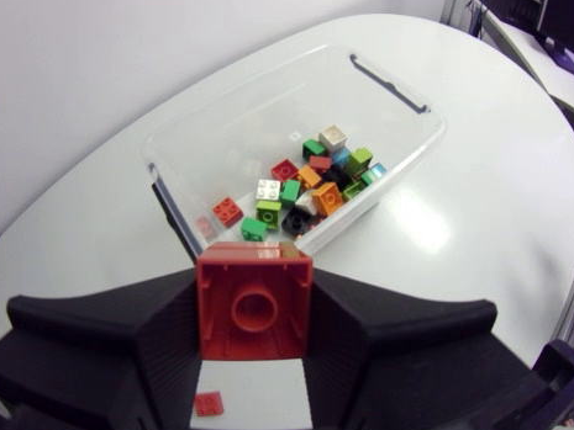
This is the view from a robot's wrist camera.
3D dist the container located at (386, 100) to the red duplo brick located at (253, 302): 31.6cm
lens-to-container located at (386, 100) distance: 31.6cm
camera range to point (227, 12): 46.6cm
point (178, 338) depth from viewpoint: 5.9cm
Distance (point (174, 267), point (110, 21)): 43.4cm
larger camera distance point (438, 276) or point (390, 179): Point (438, 276)
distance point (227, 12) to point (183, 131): 38.6cm
